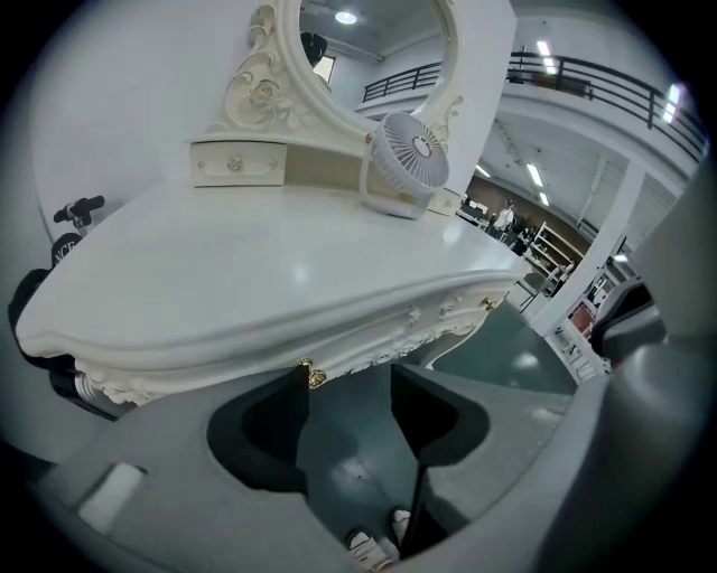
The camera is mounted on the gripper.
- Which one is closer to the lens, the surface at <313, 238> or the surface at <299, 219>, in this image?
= surface at <313, 238>
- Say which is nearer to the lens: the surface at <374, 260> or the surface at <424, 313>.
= surface at <374, 260>
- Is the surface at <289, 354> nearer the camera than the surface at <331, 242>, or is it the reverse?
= surface at <289, 354>
